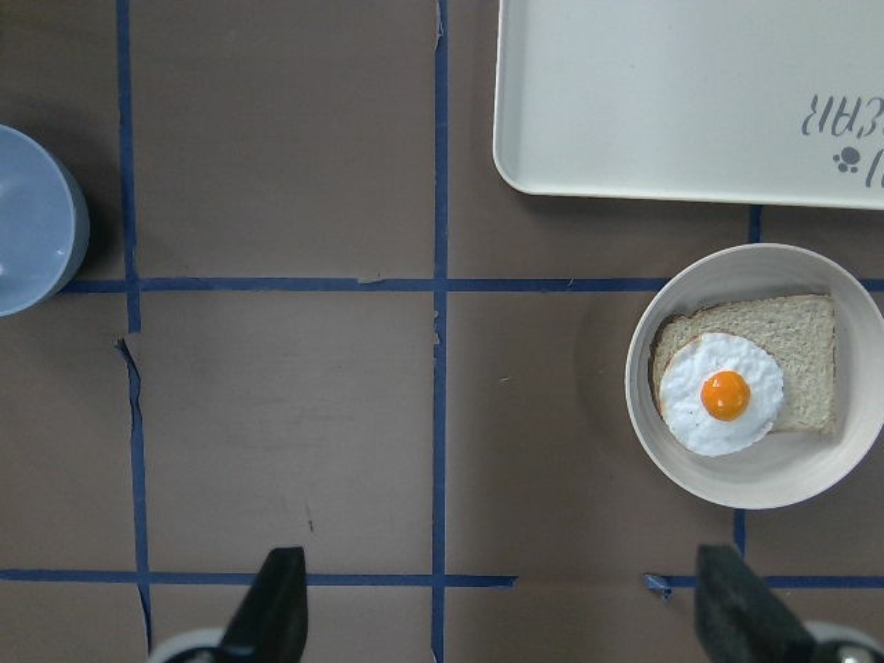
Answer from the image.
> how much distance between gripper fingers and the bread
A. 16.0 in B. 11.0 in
A. 16.0 in
